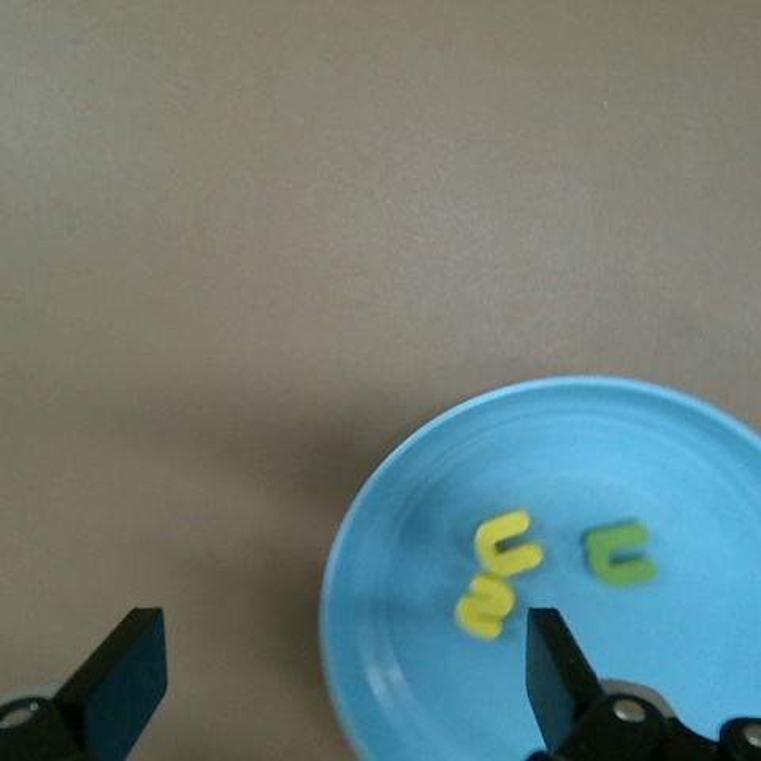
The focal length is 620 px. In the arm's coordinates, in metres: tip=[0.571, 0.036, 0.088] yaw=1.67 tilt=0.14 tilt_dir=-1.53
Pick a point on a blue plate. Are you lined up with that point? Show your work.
Blue plate: at (760, 460)
Spot straight below the gripper: (387, 526)
Offset right in the picture ≈ 0.136 m
Offset up in the picture ≈ 0.028 m
Picture right, in the arm's axes = (cos(yaw), sin(yaw)) = (cos(1.67), sin(1.67)) = (-0.099, 0.995)
Picture up, in the arm's axes = (-sin(yaw), cos(yaw)) = (-0.995, -0.099)
Move = offset right × picture right + offset up × picture up = 0.136 × (-0.099, 0.995) + 0.028 × (-0.995, -0.099) = (-0.041, 0.133) m
Goal = tip + move = (0.571, 0.036) + (-0.041, 0.133) = (0.530, 0.169) m
Length of the move = √((-0.041)² + 0.133²) = 0.139 m
Lined up (within 0.02 m)? 0.139 ≥ 0.02, so no
